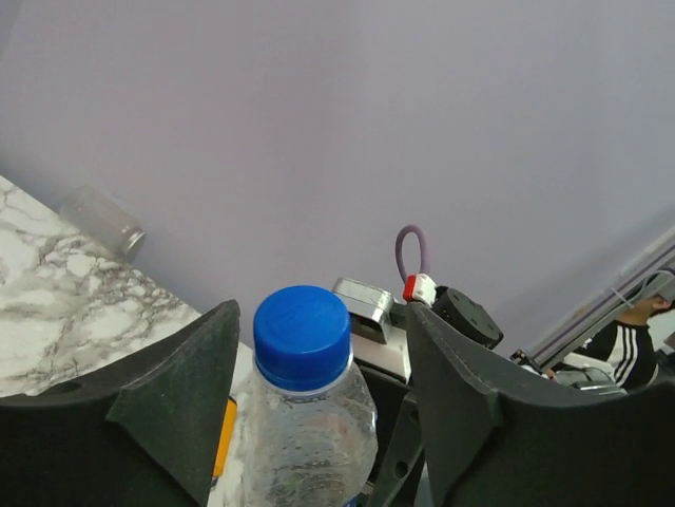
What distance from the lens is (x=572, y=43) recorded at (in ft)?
1.871

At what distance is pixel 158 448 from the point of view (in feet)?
0.275

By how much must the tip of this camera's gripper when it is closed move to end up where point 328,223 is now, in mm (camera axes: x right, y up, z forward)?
(-15, 80, 574)

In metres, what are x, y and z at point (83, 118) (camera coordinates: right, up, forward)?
(-0.433, 0.235, 0.688)

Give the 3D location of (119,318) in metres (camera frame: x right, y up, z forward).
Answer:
(-0.345, -0.093, 0.640)

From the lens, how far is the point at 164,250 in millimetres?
772

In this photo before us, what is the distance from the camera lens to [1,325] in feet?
1.682

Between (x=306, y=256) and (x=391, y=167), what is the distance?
0.219 m

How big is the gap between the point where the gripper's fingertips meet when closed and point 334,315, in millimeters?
20

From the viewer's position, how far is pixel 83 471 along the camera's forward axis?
6.1cm

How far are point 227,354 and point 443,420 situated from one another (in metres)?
0.071

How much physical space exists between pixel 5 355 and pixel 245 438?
0.333 m

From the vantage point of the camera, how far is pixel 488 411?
0.219 feet

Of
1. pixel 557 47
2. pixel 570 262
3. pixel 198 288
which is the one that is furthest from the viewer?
pixel 198 288

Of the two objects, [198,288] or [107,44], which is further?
[198,288]

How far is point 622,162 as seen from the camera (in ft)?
2.075

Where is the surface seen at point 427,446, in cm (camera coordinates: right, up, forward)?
(2.4, -5.2, 11.5)

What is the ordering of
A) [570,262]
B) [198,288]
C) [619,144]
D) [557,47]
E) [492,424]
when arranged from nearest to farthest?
[492,424], [557,47], [619,144], [570,262], [198,288]

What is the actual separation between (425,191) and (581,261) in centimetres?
30.1

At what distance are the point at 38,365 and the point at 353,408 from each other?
1.727 ft

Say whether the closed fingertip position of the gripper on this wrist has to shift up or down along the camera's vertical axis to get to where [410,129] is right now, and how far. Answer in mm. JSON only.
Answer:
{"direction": "up", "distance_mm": 220}

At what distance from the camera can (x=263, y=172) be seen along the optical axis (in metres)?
0.698

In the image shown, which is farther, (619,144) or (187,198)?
(187,198)

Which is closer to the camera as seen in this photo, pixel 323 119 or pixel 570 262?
pixel 323 119

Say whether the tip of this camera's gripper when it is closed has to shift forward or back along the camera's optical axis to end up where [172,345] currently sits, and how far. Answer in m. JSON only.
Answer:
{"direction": "back", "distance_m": 0.049}

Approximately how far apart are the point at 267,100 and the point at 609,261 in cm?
63.3

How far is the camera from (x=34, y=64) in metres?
0.659
